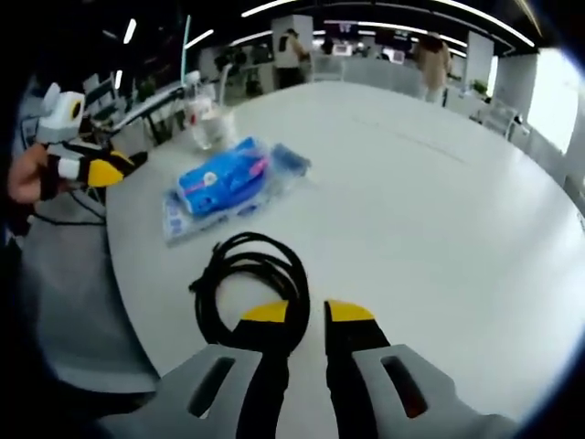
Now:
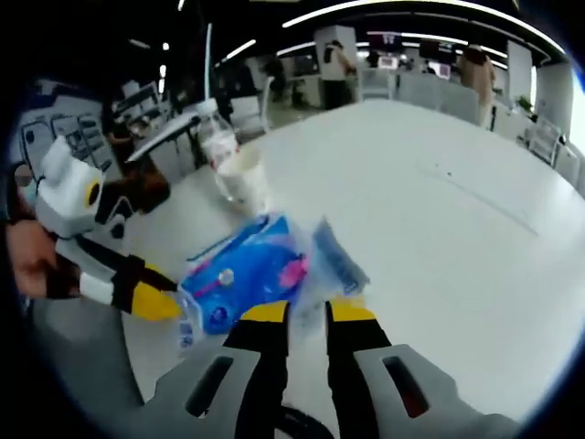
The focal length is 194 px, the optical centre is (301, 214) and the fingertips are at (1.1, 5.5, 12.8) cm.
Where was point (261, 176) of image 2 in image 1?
[233, 121]
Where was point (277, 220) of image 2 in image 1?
[246, 139]
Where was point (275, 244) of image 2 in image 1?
[244, 155]
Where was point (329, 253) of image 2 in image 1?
[282, 156]
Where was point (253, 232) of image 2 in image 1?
[228, 153]
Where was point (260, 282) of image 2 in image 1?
[234, 177]
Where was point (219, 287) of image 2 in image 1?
[205, 185]
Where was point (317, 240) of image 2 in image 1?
[274, 153]
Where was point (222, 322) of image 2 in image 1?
[208, 205]
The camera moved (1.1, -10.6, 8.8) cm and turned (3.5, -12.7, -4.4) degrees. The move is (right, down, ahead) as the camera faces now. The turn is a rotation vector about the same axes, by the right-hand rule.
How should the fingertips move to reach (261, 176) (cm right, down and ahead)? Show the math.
Match in image 1: (233, 121)
Lens distortion: too large to triangulate
Estimated depth ~ 25.0 cm
Right of the camera ~ -5.3 cm
Down from the camera ~ -5.0 cm
From the fingertips = (right, down, depth) - fingertips = (-5.3, -5.0, 25.0) - (1.1, 5.5, 12.8) = (-6.4, -10.5, 12.2) cm
Is that point where the fingertips would close? no
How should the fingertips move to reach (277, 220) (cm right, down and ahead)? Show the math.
Match in image 1: (246, 139)
Lens distortion: too large to triangulate
Estimated depth ~ 20.0 cm
Right of the camera = (x - centre x) * depth / focal length = (277 - 301) * 20.0 / 194 = -2.5 cm
Down from the camera = (y - centre y) * depth / focal length = (220 - 214) * 20.0 / 194 = 0.6 cm
From the fingertips = (right, down, depth) - fingertips = (-2.5, 0.6, 20.0) - (1.1, 5.5, 12.8) = (-3.6, -4.9, 7.2) cm
Is that point where the fingertips would close? no
